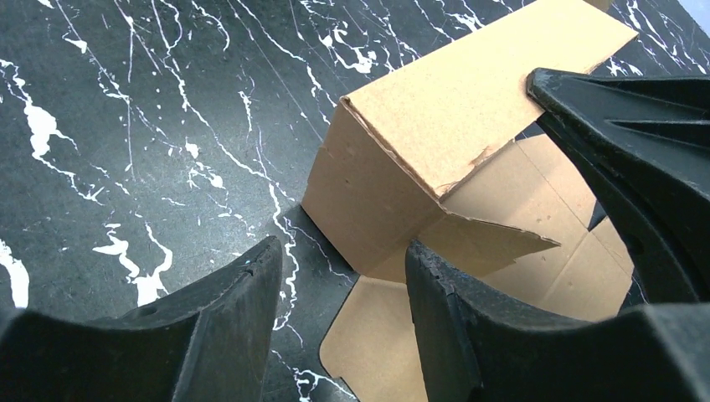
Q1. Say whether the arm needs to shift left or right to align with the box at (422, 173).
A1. For the box at (422, 173), it's right.

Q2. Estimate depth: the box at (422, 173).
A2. It's roughly 12.5 cm from the lens.

